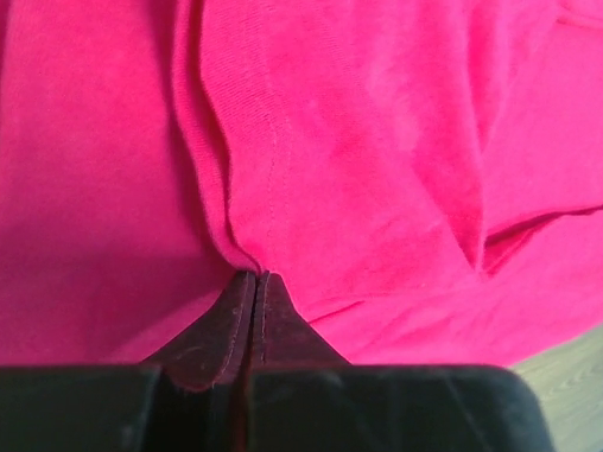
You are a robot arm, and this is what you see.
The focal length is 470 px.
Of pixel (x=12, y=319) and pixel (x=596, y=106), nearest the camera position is pixel (x=12, y=319).
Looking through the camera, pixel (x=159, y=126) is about 12.0 centimeters away.
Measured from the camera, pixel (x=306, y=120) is 14.2 centimeters away.
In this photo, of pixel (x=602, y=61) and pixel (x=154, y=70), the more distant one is pixel (x=602, y=61).
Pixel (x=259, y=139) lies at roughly 13.2 centimeters from the camera.
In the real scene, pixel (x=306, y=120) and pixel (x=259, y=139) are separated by 1.8 centimeters, point to point.
